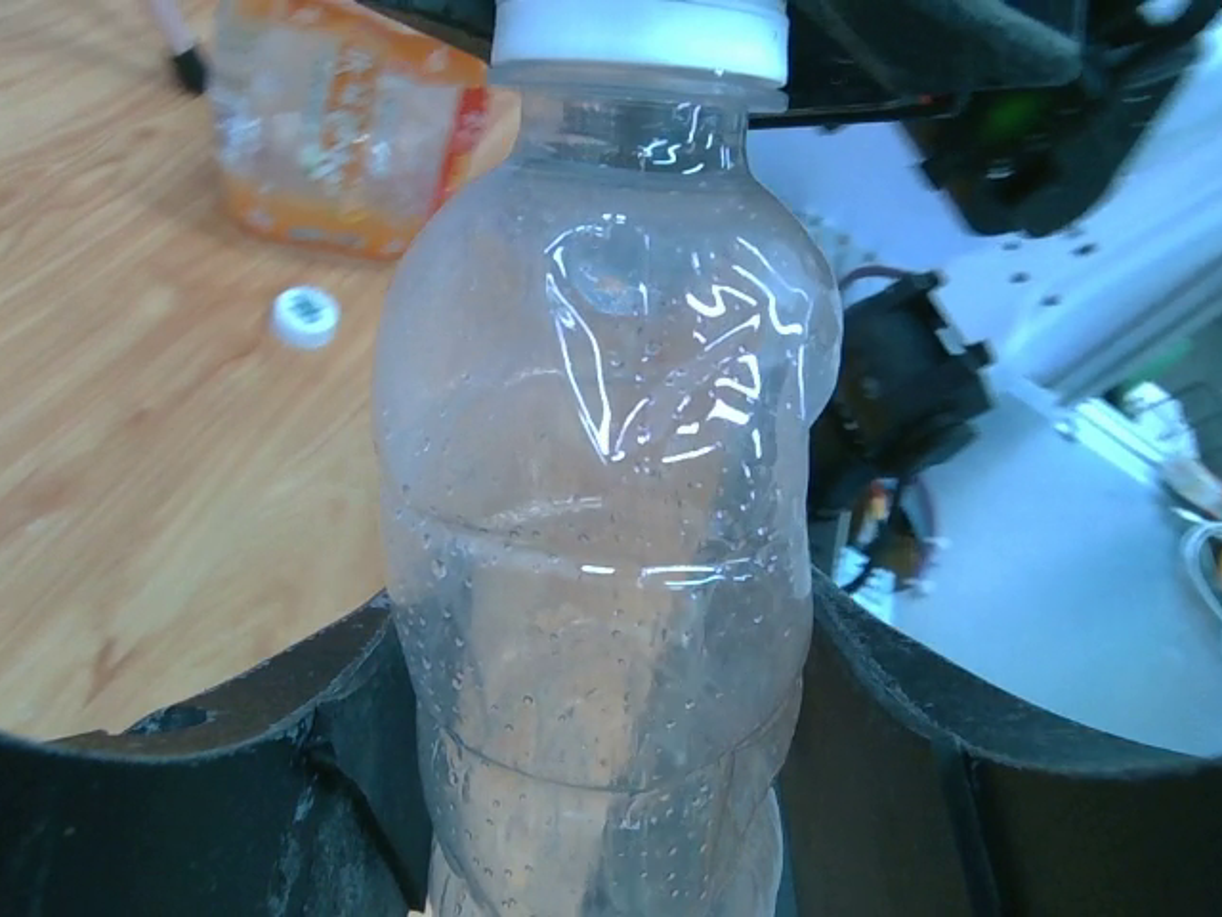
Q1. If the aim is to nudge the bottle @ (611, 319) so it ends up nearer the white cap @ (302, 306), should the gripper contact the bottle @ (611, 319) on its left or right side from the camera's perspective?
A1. Right

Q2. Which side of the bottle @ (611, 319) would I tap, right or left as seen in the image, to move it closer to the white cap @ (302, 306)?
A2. Right

